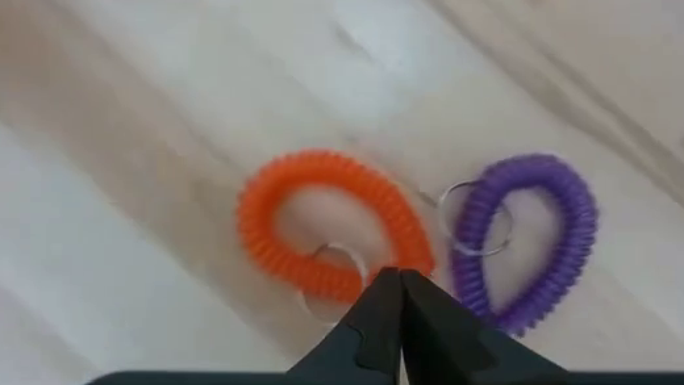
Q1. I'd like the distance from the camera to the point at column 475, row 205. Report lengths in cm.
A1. Maybe 12.6 cm.

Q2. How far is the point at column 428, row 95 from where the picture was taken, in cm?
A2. 12.9 cm or so.

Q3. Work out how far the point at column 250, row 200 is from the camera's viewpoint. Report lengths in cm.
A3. Somewhere near 12.8 cm.

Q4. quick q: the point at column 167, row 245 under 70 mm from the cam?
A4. no

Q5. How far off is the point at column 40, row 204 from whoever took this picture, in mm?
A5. Maybe 136 mm.

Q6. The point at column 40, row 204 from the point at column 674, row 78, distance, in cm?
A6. I'd say 19.9 cm.

